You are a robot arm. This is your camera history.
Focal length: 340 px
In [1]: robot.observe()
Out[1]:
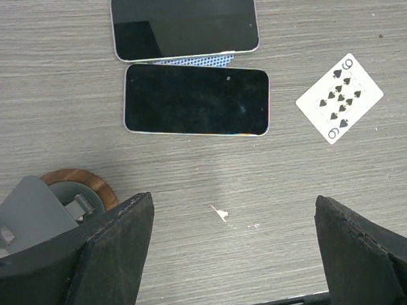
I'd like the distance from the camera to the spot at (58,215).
Roughly 256 millimetres.
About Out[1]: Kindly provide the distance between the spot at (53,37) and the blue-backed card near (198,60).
Around 143 millimetres, point to point.
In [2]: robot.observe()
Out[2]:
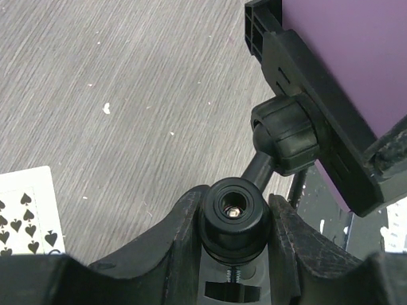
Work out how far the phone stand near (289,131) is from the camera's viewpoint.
Looks like 124 millimetres.
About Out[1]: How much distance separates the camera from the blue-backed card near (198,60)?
361 millimetres from the camera.
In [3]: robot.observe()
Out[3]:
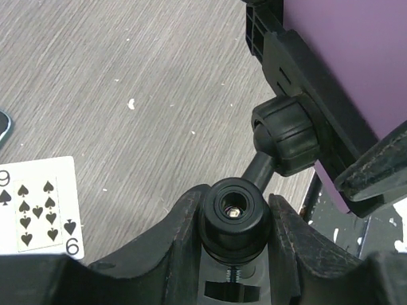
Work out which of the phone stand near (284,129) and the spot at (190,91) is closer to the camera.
The phone stand near (284,129) is closer.
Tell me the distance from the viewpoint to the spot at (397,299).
The camera is 34 millimetres from the spot at (397,299).
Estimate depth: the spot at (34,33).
Around 334 millimetres.
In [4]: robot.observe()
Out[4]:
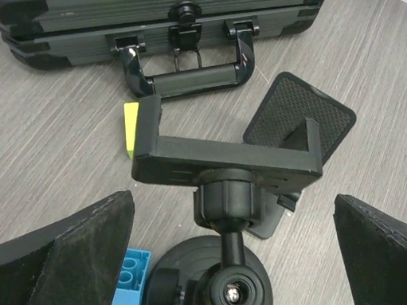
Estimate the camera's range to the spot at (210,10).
It's about 342 millimetres away.
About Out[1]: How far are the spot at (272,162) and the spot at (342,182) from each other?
I'd say 82 millimetres.
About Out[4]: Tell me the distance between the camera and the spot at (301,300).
308 millimetres.
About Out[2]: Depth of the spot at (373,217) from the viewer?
The depth is 341 millimetres.
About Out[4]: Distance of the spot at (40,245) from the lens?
Approximately 91 millimetres.
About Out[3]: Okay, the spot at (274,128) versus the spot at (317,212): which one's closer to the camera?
The spot at (274,128) is nearer the lens.
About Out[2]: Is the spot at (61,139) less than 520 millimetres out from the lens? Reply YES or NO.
YES
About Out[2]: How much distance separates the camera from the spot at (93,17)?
Depth: 349 millimetres.
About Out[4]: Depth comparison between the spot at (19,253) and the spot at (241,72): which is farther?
The more distant is the spot at (241,72).
